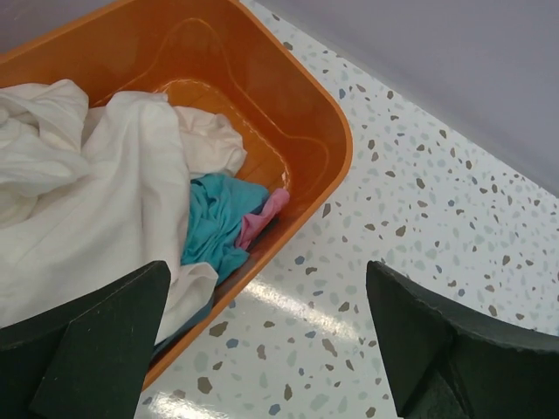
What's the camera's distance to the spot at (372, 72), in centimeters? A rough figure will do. 63 centimeters.
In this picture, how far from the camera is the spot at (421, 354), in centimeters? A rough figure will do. 9 centimeters.
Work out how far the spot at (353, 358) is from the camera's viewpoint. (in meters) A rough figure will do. 0.48 meters.
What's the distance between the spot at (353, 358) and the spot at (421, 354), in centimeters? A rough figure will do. 43 centimeters.
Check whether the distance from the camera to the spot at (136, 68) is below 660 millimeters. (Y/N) Y.
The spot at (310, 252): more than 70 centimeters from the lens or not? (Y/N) N.
